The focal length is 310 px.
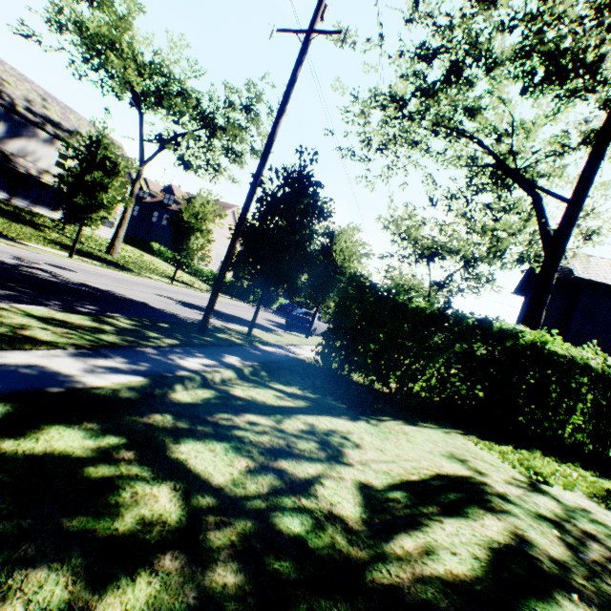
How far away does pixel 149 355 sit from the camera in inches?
205

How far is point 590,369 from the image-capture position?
7.48 metres

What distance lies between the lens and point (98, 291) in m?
9.77

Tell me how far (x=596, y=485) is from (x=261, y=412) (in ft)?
17.5

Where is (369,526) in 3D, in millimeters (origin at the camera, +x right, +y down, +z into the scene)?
(568, 1948, 2693)

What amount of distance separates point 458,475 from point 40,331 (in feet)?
20.2

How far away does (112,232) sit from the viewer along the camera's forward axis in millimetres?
33062

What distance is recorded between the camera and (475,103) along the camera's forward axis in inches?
407

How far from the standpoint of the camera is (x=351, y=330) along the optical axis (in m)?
9.02

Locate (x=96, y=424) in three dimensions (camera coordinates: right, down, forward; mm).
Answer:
(-2040, 1163, 2988)

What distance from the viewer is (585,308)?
50.8 ft

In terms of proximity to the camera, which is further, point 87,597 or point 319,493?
point 319,493

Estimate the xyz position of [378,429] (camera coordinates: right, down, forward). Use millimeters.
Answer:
(1337, 2264, 5594)

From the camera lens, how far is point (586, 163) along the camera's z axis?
821 cm

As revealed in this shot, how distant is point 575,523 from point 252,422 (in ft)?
12.6

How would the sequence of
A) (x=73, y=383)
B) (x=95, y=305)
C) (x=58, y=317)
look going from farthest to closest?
(x=95, y=305) → (x=58, y=317) → (x=73, y=383)

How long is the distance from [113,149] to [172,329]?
1310 centimetres

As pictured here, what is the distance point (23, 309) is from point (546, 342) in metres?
11.2

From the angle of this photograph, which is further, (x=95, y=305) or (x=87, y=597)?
(x=95, y=305)

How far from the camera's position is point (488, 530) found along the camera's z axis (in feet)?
8.98

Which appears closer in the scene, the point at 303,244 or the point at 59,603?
the point at 59,603

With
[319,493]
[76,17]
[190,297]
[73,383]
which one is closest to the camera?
[319,493]

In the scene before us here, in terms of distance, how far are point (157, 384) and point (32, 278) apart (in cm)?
699
